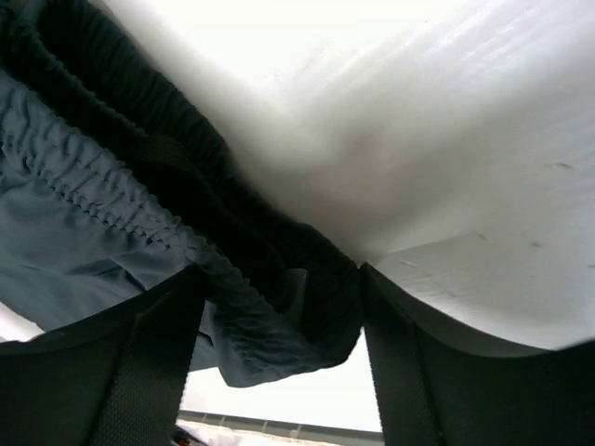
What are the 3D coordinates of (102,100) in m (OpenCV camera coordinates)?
(-0.069, -0.045, 0.128)

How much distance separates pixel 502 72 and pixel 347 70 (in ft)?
0.12

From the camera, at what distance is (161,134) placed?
0.13 m

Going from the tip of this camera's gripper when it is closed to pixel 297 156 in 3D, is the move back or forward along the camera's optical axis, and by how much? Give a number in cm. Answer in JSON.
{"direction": "back", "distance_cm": 2.8}

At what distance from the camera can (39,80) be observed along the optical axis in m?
0.12

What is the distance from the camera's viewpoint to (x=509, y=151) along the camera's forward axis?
9.3cm

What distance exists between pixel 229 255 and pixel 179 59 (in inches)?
2.72

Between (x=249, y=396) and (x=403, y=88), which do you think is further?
(x=249, y=396)

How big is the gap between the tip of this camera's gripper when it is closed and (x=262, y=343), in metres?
0.03

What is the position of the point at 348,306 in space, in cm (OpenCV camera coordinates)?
(2.0, 3.1, 14.7)

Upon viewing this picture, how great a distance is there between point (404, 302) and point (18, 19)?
0.15m

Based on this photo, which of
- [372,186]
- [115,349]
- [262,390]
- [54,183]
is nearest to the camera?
[115,349]

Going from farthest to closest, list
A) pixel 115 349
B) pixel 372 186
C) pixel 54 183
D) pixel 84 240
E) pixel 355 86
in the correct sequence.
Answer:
pixel 84 240 > pixel 54 183 > pixel 372 186 > pixel 355 86 > pixel 115 349

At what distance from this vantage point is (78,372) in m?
0.06

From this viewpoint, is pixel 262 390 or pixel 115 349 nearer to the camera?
pixel 115 349

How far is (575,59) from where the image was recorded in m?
0.07

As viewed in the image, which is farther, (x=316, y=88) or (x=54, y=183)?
(x=54, y=183)

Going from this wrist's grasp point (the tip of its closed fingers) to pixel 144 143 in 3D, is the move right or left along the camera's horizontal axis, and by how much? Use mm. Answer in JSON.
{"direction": "left", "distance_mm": 48}

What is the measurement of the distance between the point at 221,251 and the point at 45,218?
11.9 centimetres

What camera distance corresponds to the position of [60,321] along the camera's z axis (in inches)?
13.33

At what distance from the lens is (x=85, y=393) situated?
2.50 inches

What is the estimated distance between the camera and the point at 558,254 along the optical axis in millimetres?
108

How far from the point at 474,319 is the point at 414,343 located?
0.08 m

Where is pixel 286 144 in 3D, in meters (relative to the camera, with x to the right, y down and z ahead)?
(-0.004, -0.028, 0.119)

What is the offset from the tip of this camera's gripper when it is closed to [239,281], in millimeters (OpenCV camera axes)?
(-14, 2, -20)

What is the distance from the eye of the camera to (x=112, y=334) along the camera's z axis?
0.08 m
